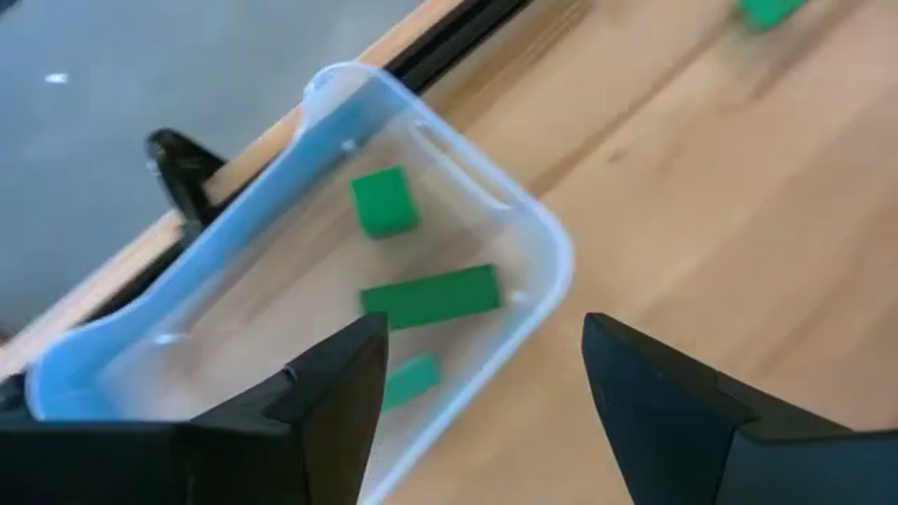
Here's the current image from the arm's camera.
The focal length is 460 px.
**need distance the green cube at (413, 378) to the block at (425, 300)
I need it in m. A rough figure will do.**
0.05 meters

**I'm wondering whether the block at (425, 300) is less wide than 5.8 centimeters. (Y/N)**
Y

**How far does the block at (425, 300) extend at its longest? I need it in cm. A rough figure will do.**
7 centimeters

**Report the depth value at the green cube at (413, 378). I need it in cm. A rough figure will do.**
26 centimeters

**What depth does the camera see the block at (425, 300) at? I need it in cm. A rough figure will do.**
25 centimeters

